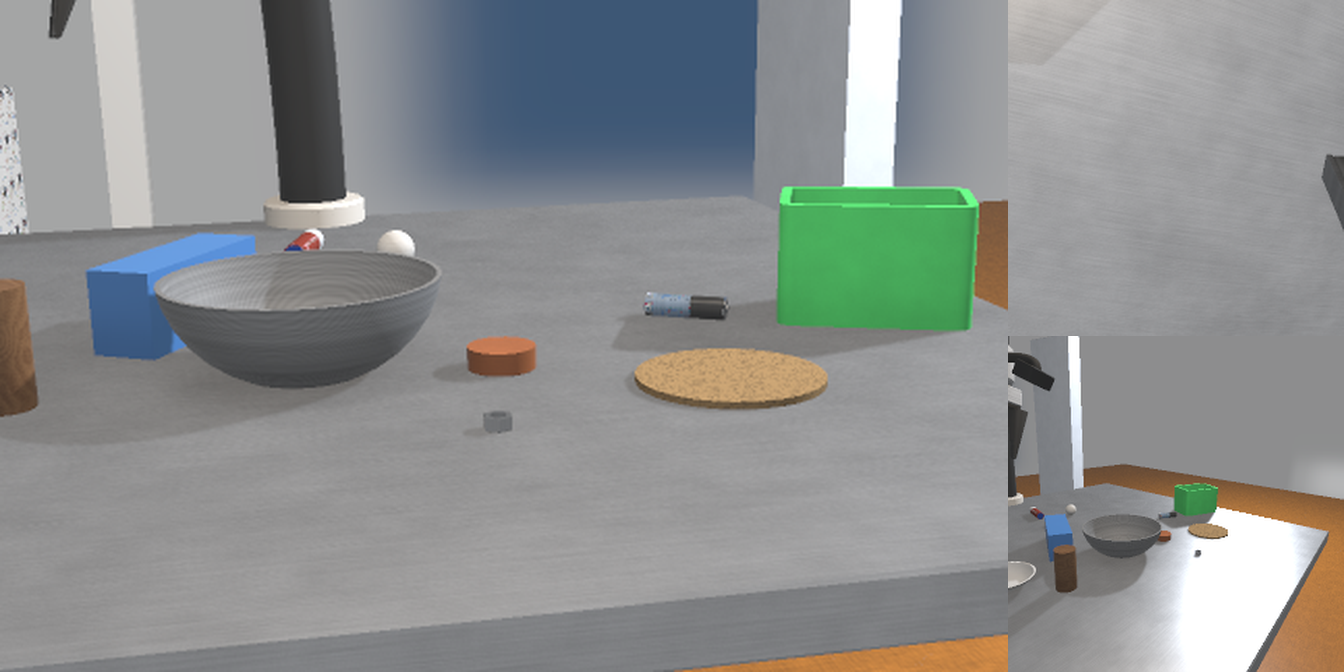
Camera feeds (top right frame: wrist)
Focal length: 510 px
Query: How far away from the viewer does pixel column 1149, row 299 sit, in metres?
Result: 0.404
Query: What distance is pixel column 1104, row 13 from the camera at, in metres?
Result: 0.289
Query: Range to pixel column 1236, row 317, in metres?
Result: 0.438
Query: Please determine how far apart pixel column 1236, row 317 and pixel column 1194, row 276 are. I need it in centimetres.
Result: 7.0
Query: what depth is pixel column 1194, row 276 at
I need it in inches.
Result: 15.8
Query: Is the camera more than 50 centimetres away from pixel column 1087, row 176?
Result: nope
